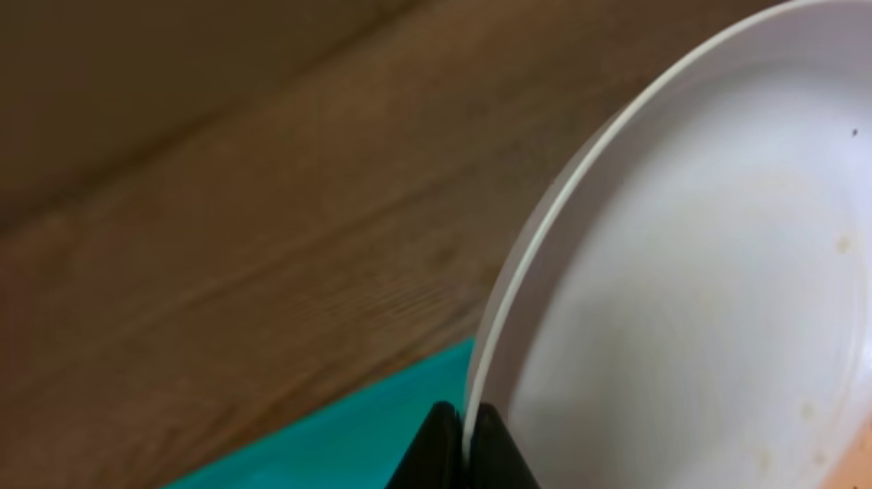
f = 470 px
Question: What's the sideways correction so the jaws line up with the white plate at pixel x=722, y=289?
A: left 6 cm
B: right 6 cm
Answer: B

Question: How far off is the white plate at pixel x=722, y=289 from whoever took this picture?
A: 22 cm
B: 11 cm
C: 5 cm
D: 3 cm
Answer: B

